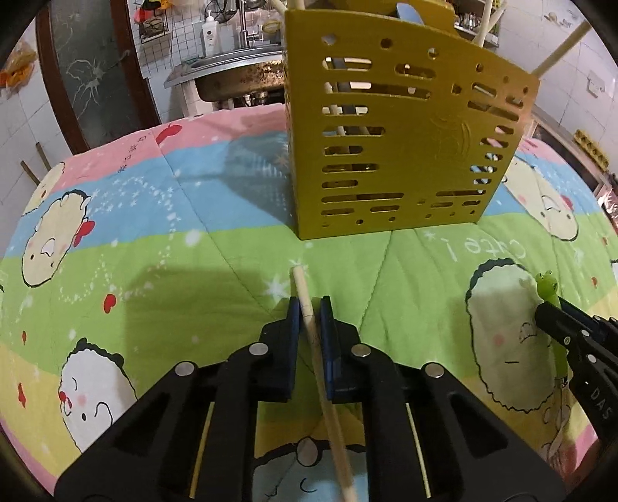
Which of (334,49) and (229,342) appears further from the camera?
(229,342)

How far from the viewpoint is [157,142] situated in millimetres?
233

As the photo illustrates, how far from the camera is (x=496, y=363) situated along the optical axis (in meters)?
0.094

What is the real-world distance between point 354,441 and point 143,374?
0.388 feet

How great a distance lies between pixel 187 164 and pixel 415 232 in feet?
0.677

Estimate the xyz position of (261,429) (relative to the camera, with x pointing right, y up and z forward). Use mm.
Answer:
(-22, -87, 87)

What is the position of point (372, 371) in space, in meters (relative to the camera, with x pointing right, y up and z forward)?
(0.019, -0.038, 0.063)

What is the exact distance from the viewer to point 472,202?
0.474 feet

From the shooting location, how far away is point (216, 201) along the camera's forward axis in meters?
0.169

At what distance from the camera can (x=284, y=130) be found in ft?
0.735

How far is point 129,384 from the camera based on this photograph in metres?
0.092

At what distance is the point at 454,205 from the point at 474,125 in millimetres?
64

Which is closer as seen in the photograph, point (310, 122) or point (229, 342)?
point (310, 122)

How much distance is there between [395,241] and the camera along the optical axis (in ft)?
0.495

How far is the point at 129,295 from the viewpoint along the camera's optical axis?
124 millimetres

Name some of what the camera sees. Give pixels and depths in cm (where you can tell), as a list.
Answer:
- pale wooden chopstick [320,370]
- cartoon-print quilt [192,278]: 13.3 cm
- yellow slotted utensil holder [393,154]: 10.9 cm

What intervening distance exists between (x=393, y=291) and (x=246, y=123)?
22.8cm

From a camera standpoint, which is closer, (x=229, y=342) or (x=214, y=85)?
(x=229, y=342)
